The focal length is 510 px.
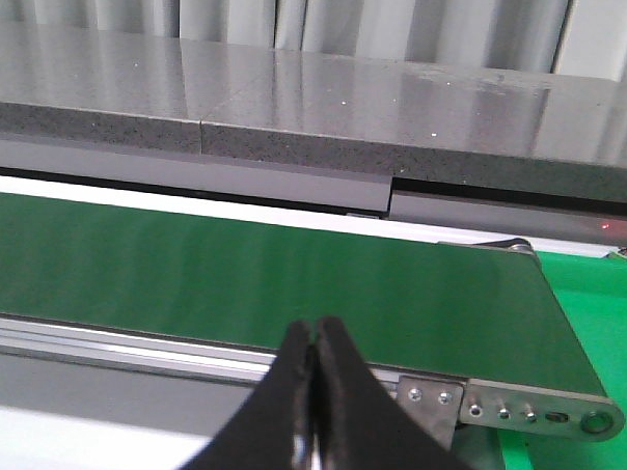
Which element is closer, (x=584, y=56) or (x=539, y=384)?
(x=539, y=384)

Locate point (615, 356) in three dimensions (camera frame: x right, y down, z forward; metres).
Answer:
(0.240, 0.097, 0.415)

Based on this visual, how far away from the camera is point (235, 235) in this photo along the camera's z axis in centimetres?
39.9

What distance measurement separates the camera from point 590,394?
273 mm

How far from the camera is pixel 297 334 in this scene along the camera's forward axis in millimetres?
104

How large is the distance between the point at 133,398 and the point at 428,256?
9.06 inches

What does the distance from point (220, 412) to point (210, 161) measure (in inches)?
13.43

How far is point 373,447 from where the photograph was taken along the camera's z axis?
6.8cm

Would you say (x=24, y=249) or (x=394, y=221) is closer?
(x=24, y=249)

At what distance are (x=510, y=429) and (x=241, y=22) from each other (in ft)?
3.397

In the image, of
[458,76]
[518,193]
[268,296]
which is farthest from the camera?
[458,76]

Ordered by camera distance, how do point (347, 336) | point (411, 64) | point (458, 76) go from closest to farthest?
point (347, 336) → point (458, 76) → point (411, 64)

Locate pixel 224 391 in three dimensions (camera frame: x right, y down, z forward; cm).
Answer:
(-6.1, 10.7, 35.5)

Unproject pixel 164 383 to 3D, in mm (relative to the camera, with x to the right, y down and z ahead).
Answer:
(-101, 100, 351)

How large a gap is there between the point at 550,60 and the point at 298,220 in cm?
80.5

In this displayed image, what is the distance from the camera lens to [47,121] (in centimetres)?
59.6

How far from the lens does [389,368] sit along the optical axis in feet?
0.922

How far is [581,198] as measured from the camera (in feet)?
1.884

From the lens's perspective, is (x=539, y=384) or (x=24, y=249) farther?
(x=24, y=249)

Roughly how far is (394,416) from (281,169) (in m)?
0.538

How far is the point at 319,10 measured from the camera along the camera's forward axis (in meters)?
1.071

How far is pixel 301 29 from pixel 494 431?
98.8 cm

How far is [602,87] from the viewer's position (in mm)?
982
